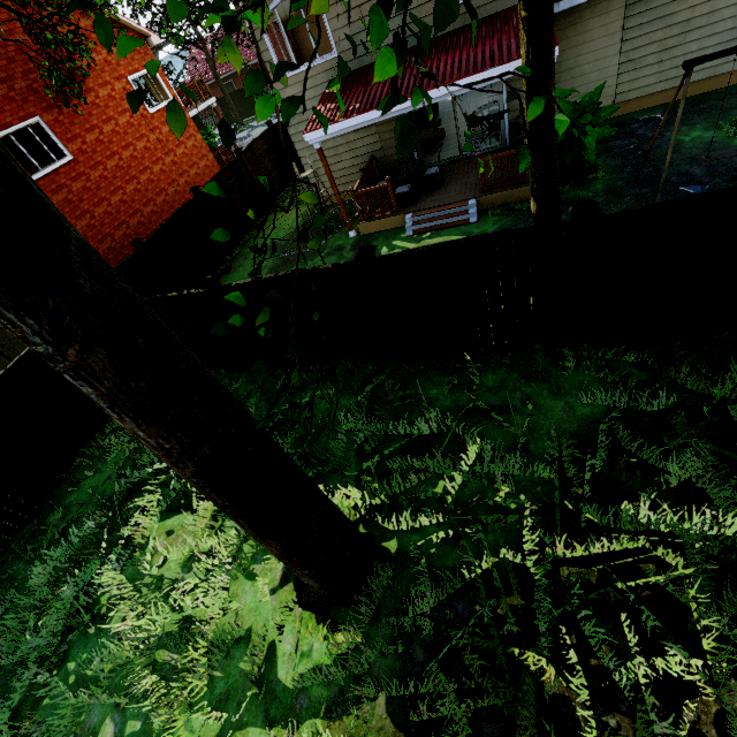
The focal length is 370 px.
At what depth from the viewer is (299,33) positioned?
42.7 ft

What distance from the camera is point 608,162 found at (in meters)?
9.79

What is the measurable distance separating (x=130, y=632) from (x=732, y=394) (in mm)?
8962

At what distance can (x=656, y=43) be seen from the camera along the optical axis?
33.0 feet

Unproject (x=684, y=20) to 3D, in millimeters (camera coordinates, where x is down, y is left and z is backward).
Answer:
(-9106, -8263, -9633)

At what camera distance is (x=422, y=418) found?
6.43 metres

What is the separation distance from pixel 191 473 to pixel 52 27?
15.9 meters

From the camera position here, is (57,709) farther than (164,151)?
No

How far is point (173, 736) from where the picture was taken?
4504 mm

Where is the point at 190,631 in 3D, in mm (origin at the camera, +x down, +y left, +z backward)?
(3768, 2548, -5277)

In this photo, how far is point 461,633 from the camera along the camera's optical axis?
13.6 ft

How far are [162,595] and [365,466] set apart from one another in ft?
12.1

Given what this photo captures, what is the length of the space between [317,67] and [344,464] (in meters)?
11.8

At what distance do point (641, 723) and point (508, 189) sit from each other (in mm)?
10390

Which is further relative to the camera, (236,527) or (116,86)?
(116,86)

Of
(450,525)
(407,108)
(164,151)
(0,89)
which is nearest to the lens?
(450,525)

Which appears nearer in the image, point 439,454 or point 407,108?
point 439,454

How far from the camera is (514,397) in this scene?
6.06 m

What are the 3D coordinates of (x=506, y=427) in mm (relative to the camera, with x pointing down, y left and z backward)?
(930, -2157, -5777)

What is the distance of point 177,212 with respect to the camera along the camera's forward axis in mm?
11930

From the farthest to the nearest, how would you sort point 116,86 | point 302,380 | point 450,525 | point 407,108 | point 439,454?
point 116,86
point 407,108
point 302,380
point 439,454
point 450,525

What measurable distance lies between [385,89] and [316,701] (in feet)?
39.7

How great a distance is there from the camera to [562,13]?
32.8 feet
